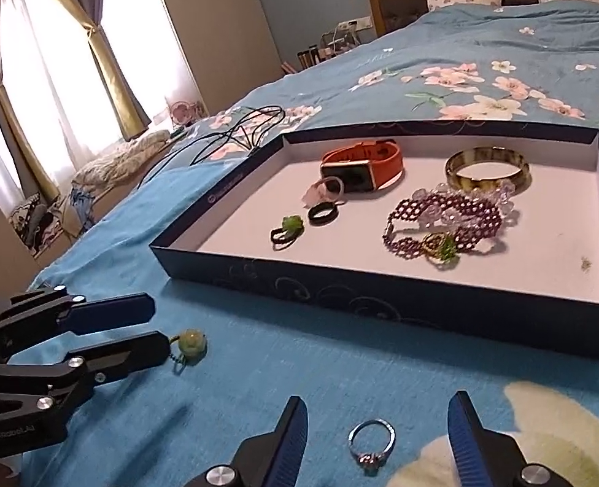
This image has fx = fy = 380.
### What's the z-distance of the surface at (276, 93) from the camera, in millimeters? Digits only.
1250

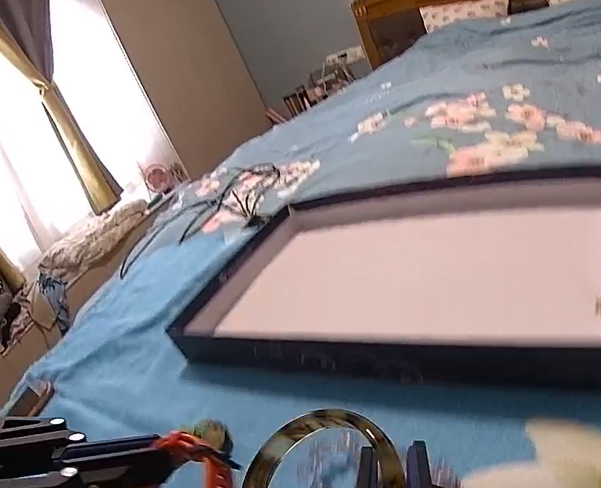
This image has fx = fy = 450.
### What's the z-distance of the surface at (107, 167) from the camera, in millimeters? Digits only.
2596

